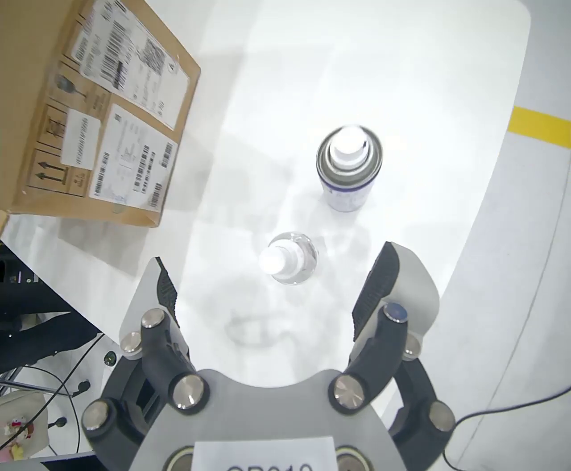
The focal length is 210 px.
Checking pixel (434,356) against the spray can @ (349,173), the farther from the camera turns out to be pixel (434,356).
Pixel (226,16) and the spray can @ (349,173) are 33.5 centimetres apart.
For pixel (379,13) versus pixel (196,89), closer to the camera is pixel (379,13).
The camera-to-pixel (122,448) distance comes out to 6.1 centimetres.
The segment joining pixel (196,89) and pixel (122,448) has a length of 36.9 centimetres.
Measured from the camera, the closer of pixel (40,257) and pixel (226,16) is pixel (226,16).
